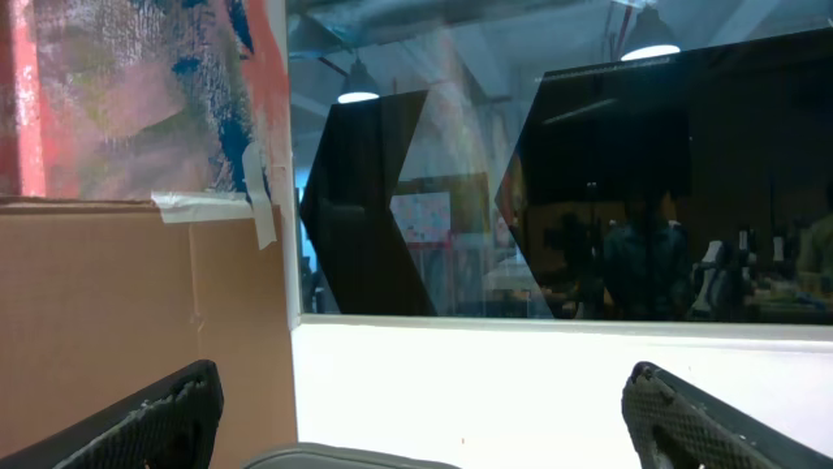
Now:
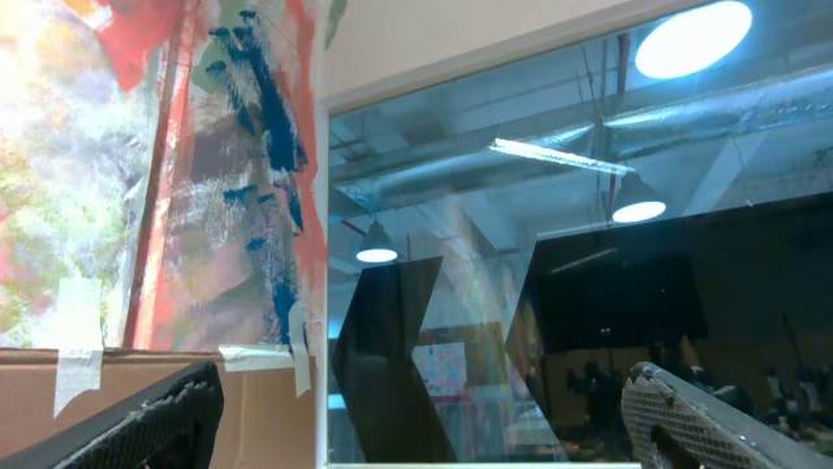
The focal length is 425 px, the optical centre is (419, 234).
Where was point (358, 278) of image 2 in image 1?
[327, 115]
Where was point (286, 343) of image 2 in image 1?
[242, 190]
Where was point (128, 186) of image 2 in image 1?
out of view
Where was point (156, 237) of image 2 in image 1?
[23, 43]
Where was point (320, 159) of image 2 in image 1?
out of view
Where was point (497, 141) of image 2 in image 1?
out of view
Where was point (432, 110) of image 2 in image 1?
out of view
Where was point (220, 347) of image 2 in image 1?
[152, 194]
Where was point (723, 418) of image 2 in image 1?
on the gripper
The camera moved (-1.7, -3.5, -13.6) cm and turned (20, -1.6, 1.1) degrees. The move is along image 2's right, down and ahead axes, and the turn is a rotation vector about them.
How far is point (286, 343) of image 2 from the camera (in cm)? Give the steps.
Match in image 1: (242, 190)
Lens distortion: small
Without the rotation = (242, 190) rotated by (-20, 1.6, -1.1) degrees = (252, 344)
Parallax in x = 252 − 286 = -34 px
Pixels from centre = 252 − 419 = -167 px
Depth = (focal length × move right − pixels from centre × move ahead) ÷ parallax = (425 × (-1.7) − (-167) × (-13.6)) ÷ (-34) = (-722.5 − 2271.2) ÷ (-34) = -2993.7 ÷ (-34) = 88.0 cm
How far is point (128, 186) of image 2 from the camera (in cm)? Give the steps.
Match in image 1: out of view, so can't triangulate
Estimated depth ≈ 62.4 cm
